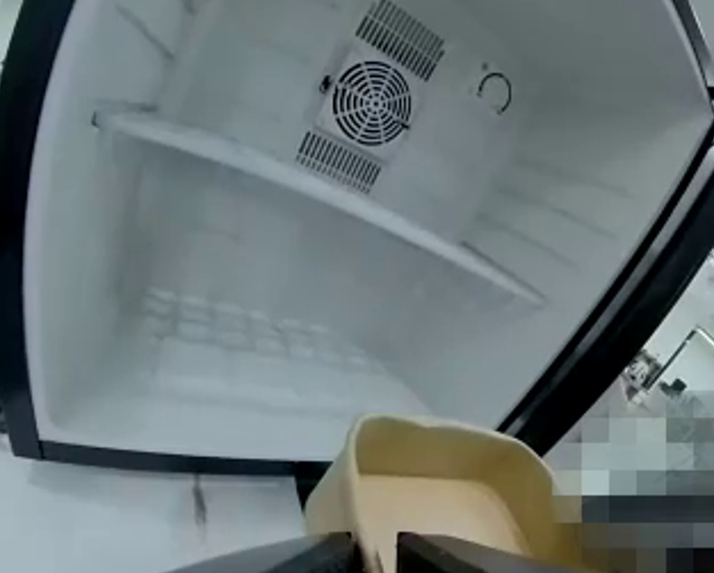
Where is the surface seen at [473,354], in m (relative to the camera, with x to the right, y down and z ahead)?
(0.127, 0.072, 0.356)

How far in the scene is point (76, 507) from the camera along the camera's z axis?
0.16 meters

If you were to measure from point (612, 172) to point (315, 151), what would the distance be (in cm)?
28.2

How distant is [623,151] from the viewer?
272 millimetres

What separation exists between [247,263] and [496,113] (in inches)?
12.94

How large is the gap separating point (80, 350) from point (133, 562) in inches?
5.62

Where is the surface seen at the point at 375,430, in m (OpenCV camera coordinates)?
(0.007, 0.059, 0.132)

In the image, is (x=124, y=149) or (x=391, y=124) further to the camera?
(x=391, y=124)

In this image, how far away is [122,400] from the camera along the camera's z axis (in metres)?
0.20

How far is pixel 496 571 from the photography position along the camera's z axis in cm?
6.1

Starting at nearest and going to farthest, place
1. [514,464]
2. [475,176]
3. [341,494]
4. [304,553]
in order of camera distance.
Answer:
[304,553] < [341,494] < [514,464] < [475,176]

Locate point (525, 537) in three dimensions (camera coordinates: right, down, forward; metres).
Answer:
(0.097, 0.139, 0.149)

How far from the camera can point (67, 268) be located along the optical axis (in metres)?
0.15

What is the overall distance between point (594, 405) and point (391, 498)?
0.26 metres

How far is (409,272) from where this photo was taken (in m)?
0.44

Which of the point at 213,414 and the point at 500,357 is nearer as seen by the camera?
the point at 213,414

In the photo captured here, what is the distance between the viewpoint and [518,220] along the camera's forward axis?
0.36m

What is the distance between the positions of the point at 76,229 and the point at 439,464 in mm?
220

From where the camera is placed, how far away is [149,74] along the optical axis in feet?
0.65

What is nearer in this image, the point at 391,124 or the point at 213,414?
the point at 213,414

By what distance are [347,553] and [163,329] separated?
0.869 feet

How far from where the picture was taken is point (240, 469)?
0.22 meters

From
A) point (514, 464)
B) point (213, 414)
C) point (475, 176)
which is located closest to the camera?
point (514, 464)
